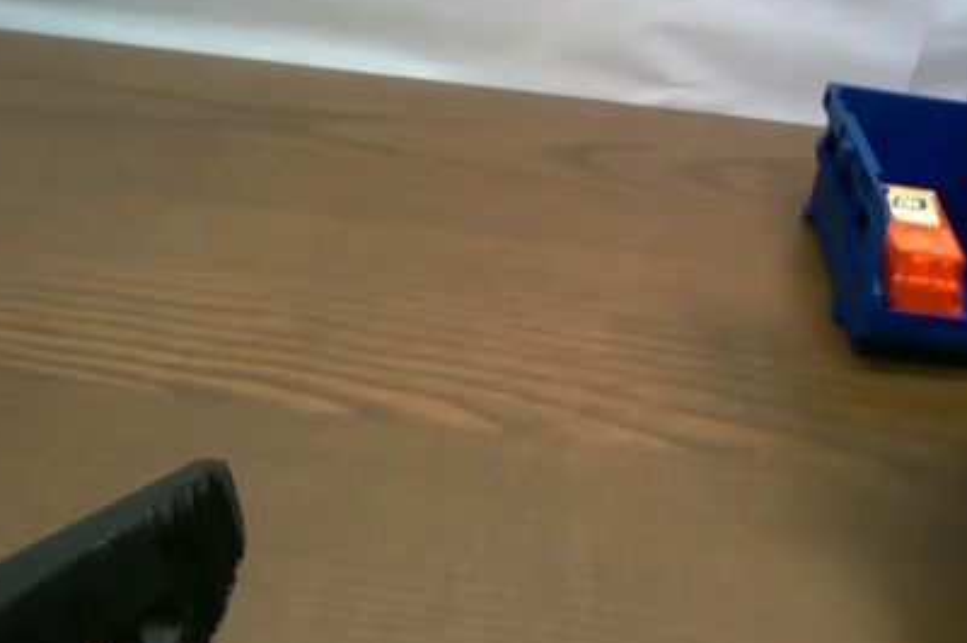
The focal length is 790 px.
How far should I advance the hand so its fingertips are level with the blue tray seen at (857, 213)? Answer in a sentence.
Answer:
Moving straight along its axis, the tool tip reaches the level of the blue tray after 30.4 cm.
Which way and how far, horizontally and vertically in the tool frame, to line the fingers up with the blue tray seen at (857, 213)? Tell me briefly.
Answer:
Move 11.3 cm to the right and 10.2 cm down.
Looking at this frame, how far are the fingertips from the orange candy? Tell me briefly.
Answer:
Distance from the fingertips to the orange candy: 34.1 cm.
